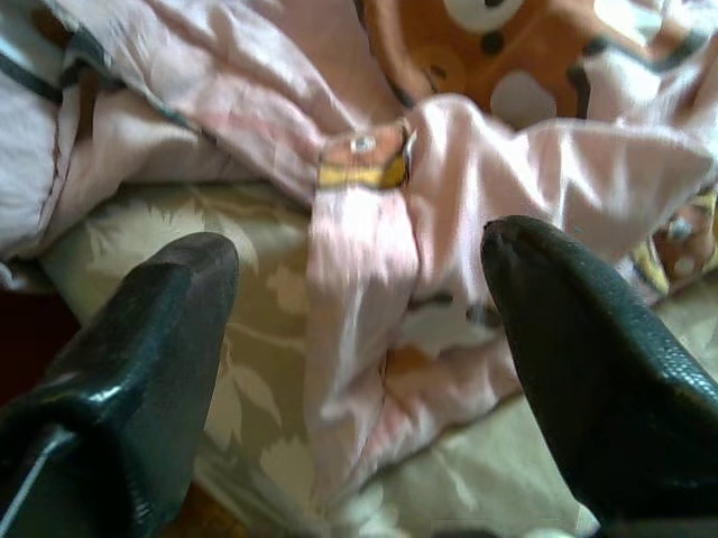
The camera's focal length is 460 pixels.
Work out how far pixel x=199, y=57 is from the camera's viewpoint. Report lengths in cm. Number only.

28.6

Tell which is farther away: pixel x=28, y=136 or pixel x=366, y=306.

pixel x=28, y=136

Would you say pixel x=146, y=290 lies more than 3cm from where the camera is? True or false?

True.

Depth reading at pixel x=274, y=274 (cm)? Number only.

26.8

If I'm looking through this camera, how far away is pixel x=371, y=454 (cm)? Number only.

19.7

